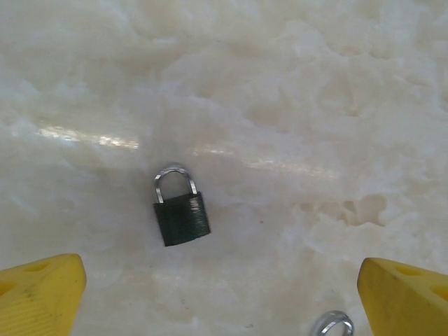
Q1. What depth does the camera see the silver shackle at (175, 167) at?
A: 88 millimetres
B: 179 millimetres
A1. B

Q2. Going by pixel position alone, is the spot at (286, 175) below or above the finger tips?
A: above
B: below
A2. A

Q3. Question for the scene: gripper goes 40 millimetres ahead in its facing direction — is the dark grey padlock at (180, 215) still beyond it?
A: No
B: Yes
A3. B

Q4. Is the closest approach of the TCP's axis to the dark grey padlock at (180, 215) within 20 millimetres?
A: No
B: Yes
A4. A

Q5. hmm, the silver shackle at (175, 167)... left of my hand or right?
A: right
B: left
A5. B

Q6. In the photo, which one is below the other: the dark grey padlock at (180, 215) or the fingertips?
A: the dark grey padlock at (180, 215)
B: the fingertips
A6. B

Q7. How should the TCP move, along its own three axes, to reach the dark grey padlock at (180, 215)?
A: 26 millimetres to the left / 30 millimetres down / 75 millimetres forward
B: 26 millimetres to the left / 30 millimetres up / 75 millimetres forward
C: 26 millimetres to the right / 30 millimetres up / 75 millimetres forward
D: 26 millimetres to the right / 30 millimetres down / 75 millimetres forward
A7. A

